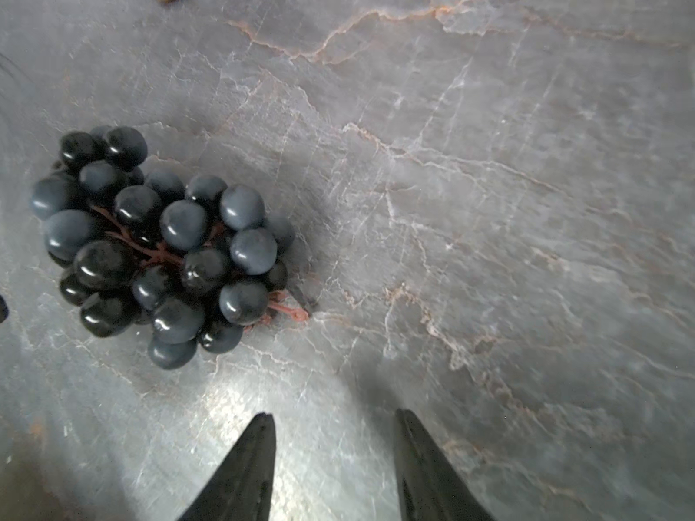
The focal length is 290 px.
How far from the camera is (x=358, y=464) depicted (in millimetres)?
116

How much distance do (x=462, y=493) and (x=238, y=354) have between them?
109 millimetres

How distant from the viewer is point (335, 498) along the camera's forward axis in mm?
116

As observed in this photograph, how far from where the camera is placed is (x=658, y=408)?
9.5 cm

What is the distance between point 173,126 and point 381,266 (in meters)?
0.164

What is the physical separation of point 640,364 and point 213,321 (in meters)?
0.149

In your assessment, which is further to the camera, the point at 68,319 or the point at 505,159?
the point at 68,319

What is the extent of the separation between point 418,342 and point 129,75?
26.6 centimetres

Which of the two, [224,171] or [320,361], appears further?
[224,171]

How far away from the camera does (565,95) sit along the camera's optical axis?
119 mm

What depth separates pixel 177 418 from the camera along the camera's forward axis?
0.143m

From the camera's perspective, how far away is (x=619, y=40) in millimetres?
117

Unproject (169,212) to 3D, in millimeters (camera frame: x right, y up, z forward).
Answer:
(-71, 18, 111)

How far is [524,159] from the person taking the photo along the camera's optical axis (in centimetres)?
11.9

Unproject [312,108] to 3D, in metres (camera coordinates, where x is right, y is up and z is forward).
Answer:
(-0.019, 0.076, 0.154)

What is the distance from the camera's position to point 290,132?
15.5cm

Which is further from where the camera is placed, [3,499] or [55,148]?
[55,148]
